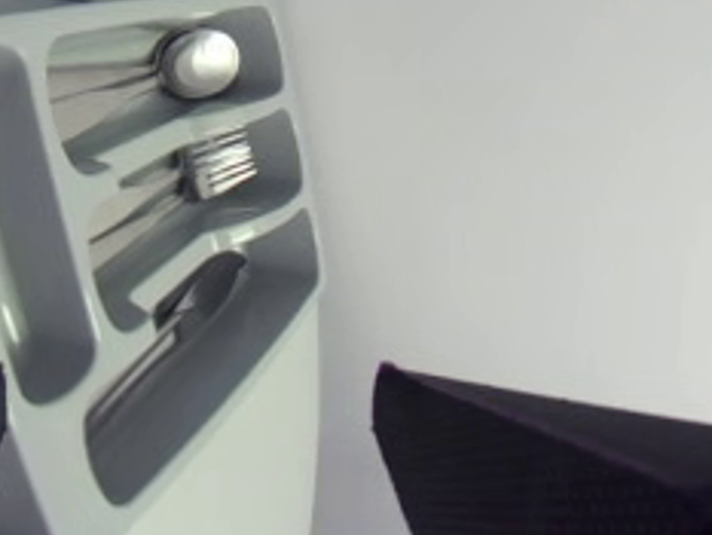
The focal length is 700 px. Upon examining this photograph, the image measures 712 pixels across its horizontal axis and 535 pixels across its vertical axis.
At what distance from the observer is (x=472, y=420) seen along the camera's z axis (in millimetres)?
83

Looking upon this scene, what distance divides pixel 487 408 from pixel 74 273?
19.2 centimetres

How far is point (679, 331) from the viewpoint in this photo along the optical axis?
25.05 inches

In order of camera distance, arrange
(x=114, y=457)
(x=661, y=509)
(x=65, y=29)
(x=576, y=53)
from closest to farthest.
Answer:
(x=661, y=509) < (x=65, y=29) < (x=114, y=457) < (x=576, y=53)

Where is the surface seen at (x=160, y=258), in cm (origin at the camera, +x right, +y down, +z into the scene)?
(-9.7, -0.4, 33.9)

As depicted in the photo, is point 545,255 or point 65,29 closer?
point 65,29

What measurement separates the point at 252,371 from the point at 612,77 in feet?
1.327

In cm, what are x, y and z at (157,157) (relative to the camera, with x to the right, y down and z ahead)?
(-9.7, -5.4, 33.0)

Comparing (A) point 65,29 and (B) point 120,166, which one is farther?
(B) point 120,166

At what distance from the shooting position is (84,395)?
234 mm

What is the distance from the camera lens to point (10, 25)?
0.648 ft

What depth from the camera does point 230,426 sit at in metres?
0.455

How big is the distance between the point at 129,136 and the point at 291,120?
0.137 metres

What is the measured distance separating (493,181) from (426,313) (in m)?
0.147

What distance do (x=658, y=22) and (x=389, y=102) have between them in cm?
25.4

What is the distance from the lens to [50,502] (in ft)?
0.709

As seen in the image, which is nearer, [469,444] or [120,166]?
[469,444]

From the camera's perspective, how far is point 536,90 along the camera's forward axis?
580mm

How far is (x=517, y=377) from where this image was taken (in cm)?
69.2

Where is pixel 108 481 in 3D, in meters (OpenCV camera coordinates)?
(-0.097, 0.090, 0.262)

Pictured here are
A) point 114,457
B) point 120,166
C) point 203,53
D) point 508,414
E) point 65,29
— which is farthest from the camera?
point 203,53

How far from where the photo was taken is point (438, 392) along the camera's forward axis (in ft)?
0.299

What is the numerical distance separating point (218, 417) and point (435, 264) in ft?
1.224
